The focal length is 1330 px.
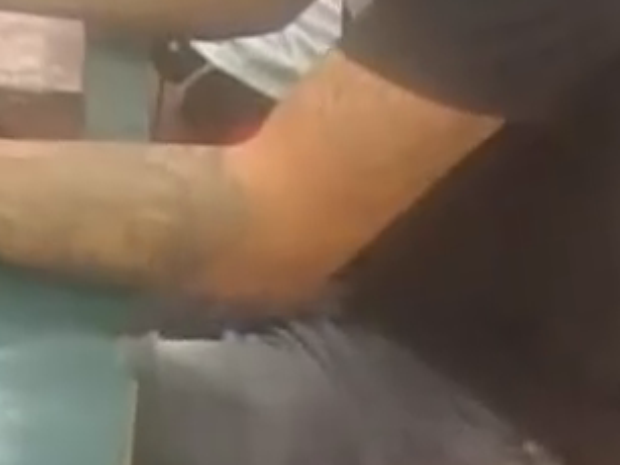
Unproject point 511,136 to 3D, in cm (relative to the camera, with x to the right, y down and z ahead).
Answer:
(10.5, -5.0, 72.4)

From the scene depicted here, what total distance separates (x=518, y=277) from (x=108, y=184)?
0.842ft

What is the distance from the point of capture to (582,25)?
72.4cm

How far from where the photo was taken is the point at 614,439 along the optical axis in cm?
93.3

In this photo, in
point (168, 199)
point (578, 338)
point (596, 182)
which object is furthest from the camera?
point (578, 338)

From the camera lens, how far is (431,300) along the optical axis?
79.7 centimetres

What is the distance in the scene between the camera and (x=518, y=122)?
2.352 feet

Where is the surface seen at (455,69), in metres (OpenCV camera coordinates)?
(0.072, -0.082, 0.689)

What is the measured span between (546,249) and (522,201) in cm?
4.9

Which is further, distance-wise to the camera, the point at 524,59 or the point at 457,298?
the point at 457,298

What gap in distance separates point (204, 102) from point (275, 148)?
90.4 cm

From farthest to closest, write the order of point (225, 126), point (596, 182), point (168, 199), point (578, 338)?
point (225, 126)
point (578, 338)
point (596, 182)
point (168, 199)

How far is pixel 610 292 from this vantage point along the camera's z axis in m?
0.85

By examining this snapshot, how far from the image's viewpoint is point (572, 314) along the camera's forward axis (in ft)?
2.79

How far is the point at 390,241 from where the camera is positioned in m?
0.75

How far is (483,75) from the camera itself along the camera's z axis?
2.267ft

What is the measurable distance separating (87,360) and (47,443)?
78mm

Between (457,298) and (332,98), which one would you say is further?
(457,298)

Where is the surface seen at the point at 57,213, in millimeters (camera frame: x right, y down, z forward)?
(-137, -11, 713)

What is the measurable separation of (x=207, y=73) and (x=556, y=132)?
2.855 feet

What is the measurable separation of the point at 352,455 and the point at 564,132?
268 mm

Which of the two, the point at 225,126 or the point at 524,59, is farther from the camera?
the point at 225,126

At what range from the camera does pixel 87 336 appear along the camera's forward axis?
0.67 metres
